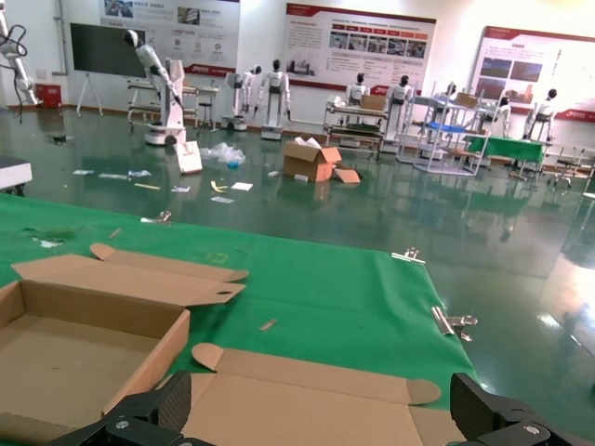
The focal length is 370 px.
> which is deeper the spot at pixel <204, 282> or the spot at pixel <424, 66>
I'd go with the spot at pixel <424, 66>.
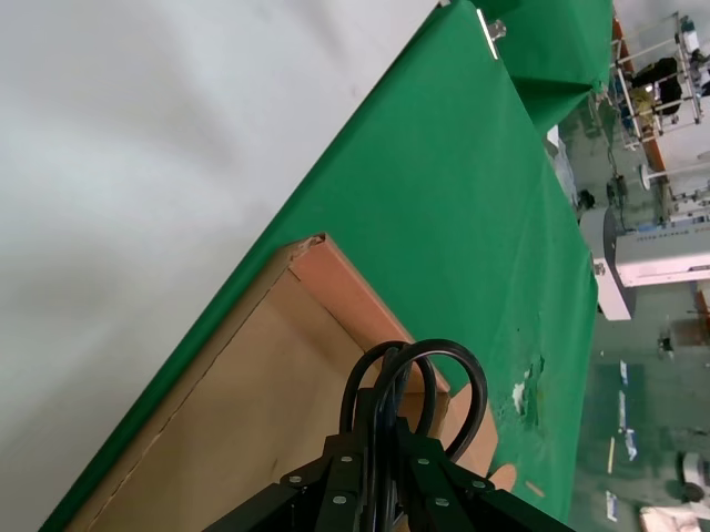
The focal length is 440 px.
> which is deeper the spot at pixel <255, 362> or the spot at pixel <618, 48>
I'd go with the spot at pixel <618, 48>.
